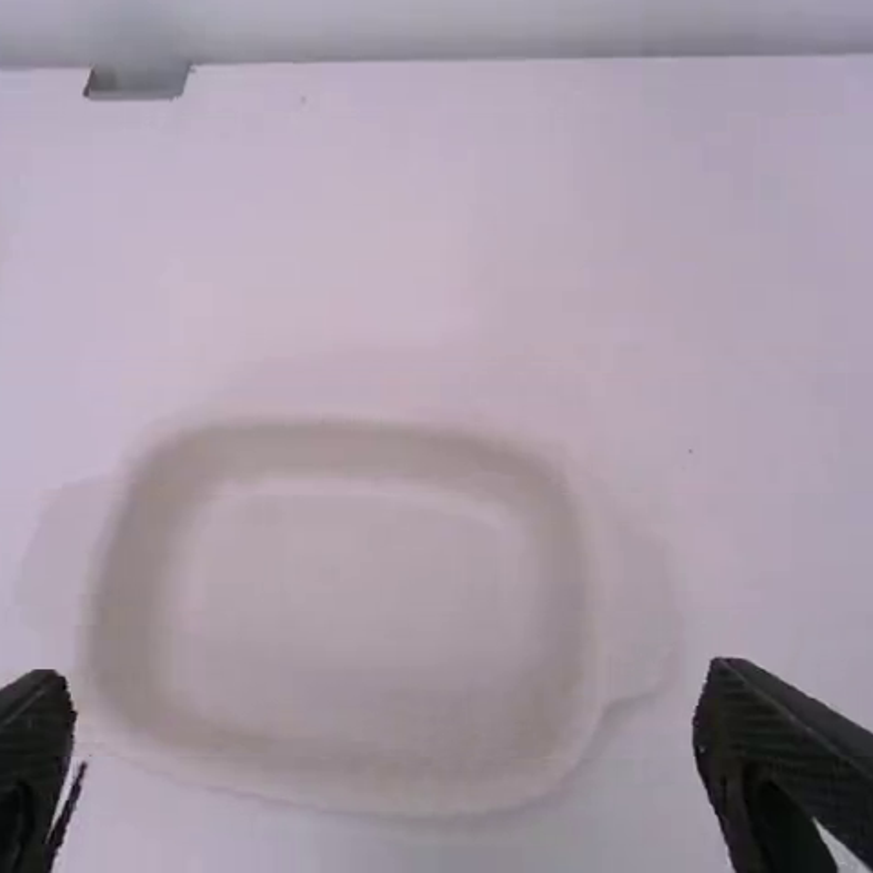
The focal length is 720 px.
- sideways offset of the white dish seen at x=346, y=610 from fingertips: left 1.6 centimetres
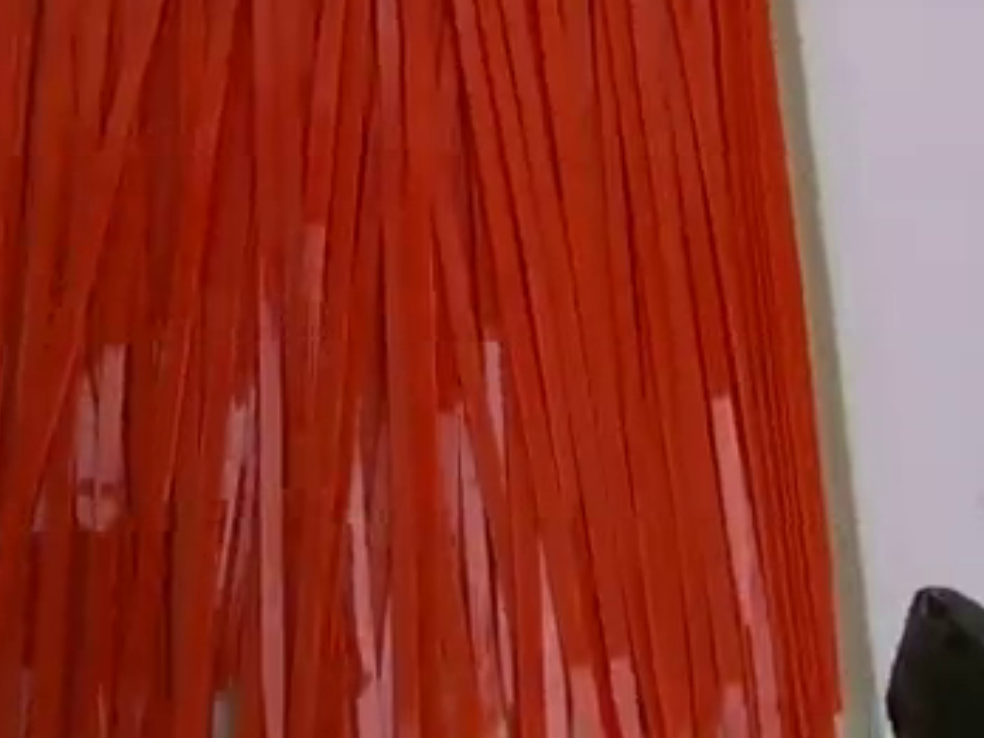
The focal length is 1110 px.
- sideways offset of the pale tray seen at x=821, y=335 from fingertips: right 11.5 centimetres
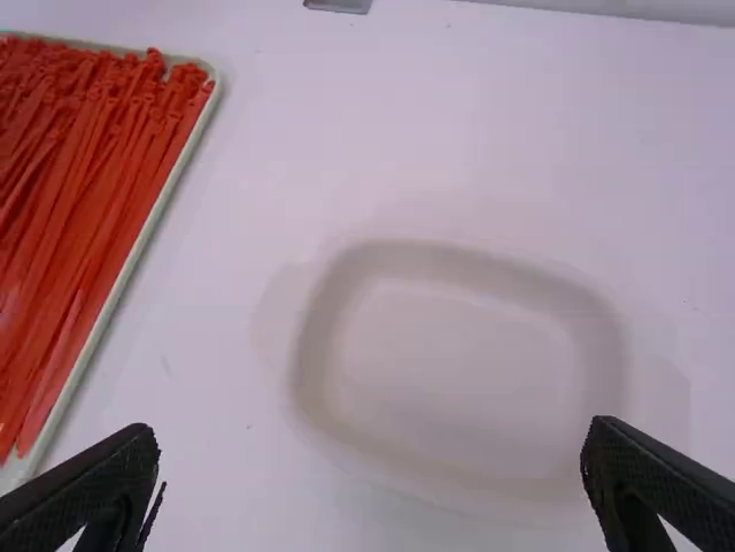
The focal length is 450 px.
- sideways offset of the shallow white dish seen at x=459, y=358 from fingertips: right 5.6 centimetres
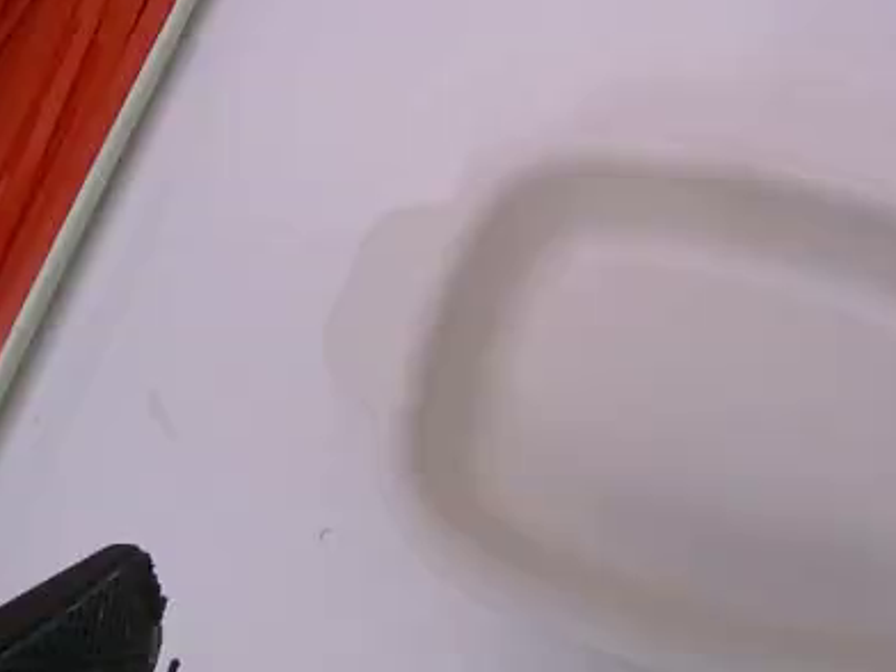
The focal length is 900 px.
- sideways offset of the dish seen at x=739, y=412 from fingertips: right 4.8 centimetres
